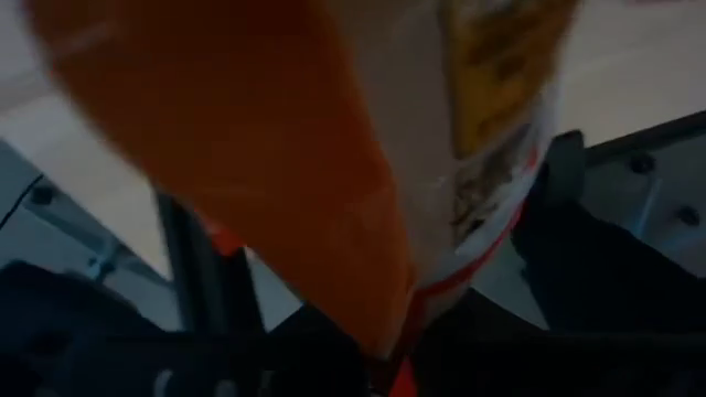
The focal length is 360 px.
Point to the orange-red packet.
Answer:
(330, 154)

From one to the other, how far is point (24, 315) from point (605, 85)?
3.987ft

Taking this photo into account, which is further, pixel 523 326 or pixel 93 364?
pixel 523 326

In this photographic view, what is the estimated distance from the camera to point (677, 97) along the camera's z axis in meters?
0.228

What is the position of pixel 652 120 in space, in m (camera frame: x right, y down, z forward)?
(0.200, -0.055, 0.238)

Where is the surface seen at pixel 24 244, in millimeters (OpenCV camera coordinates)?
(-1074, 138, 1148)

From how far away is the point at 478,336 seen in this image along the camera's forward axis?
0.056 m

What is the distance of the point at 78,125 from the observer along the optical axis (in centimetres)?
22.6

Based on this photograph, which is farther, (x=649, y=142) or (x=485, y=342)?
(x=649, y=142)

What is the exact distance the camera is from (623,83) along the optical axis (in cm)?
22.1

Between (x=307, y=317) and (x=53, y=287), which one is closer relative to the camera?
(x=307, y=317)

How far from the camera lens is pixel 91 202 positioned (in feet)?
0.890

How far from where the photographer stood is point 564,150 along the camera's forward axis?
24.2cm

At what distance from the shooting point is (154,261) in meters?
0.315

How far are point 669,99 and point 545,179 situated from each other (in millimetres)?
87

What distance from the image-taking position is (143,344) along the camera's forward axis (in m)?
0.034

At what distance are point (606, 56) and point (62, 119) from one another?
33.6 cm

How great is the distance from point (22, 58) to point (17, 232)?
50.88 inches
